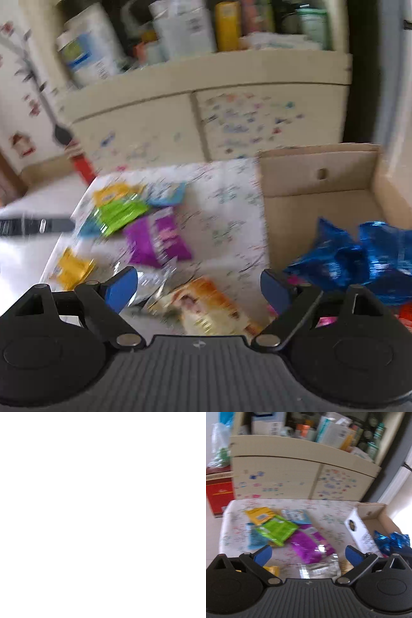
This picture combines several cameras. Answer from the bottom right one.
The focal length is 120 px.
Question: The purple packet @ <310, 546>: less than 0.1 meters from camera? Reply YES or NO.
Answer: NO.

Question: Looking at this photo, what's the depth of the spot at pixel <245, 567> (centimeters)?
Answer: 7.2 centimeters.

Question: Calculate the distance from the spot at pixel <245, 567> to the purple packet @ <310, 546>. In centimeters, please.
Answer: 19.3 centimeters.

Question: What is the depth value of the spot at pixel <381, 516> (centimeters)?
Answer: 43.3 centimeters.

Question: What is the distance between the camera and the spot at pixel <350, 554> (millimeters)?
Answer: 119 millimeters.

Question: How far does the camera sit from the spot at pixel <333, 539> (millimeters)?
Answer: 330 millimeters.

